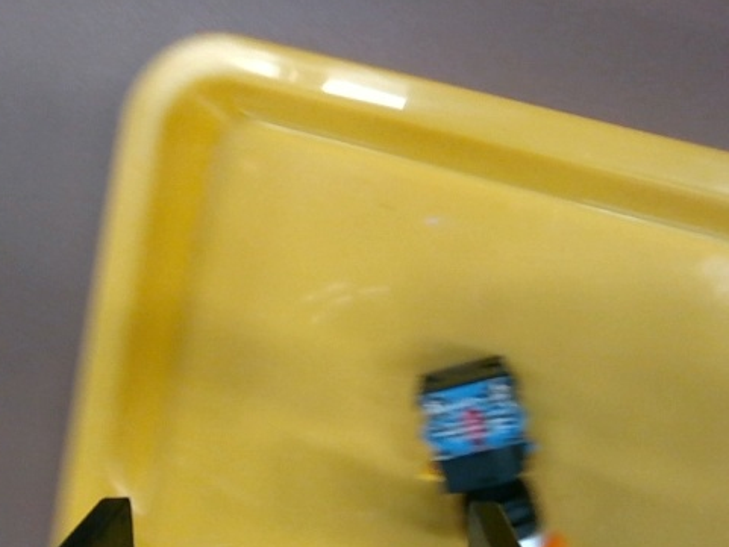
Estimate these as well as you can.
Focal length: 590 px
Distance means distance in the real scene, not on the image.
the spot at pixel (350, 371)–the spot at pixel (258, 535) distance - 0.09 m
dist the spot at pixel (487, 435) to the yellow tray at (311, 240) - 0.10 m
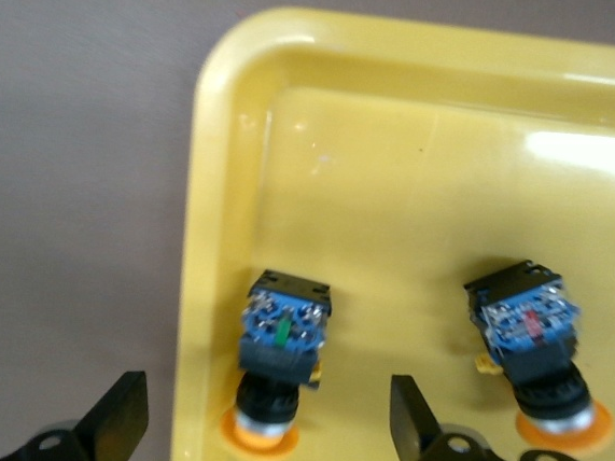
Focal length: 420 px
the spot at pixel (69, 69)–the yellow tray at (383, 166) distance - 0.15 m
dist the spot at pixel (71, 287) to the spot at pixel (397, 185) - 0.17 m
